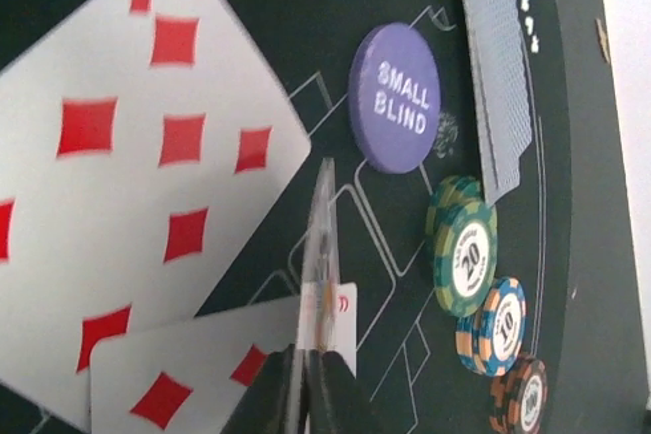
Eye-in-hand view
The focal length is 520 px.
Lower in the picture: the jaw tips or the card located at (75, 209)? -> The jaw tips.
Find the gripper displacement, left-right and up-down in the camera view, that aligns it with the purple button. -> 28 mm to the right, 34 mm up.
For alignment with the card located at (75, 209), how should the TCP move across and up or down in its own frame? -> 42 mm to the left, 29 mm up.
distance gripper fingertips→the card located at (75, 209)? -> 52 mm.
